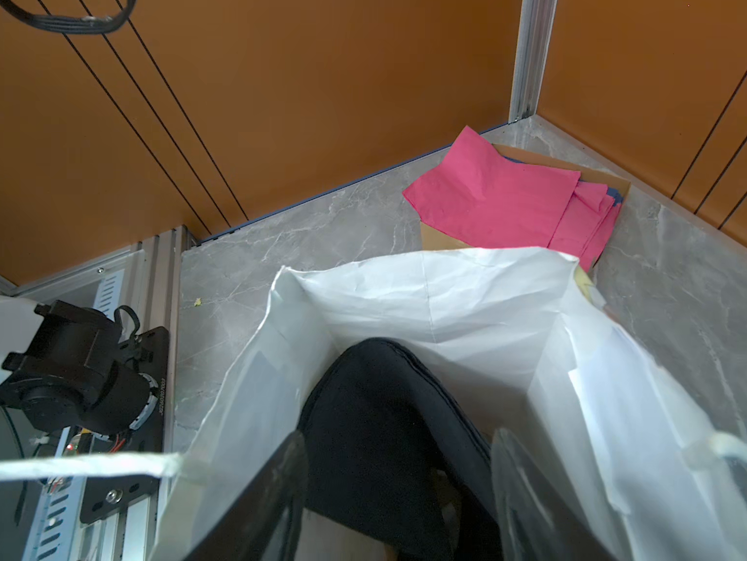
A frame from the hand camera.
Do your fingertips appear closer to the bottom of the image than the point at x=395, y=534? No.
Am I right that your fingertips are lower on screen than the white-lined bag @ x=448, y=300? Yes.
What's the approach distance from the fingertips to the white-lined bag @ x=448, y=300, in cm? That'd be 5.4 centimetres.
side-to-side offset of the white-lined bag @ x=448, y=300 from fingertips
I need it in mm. Just about 19 millimetres right.
